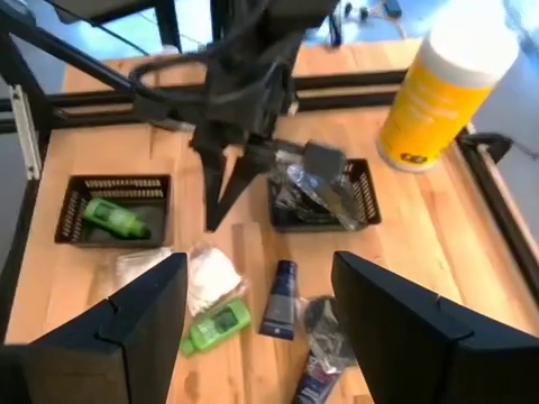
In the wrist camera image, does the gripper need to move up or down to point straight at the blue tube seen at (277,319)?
Down.
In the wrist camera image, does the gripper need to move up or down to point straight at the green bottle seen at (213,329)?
Down.
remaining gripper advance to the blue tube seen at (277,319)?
Around 30.1cm.
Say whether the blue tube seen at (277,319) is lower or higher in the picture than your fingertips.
Lower.
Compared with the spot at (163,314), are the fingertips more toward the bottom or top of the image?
Top.
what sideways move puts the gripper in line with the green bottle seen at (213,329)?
Left 3.4cm.
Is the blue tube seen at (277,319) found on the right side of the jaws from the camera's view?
Yes.
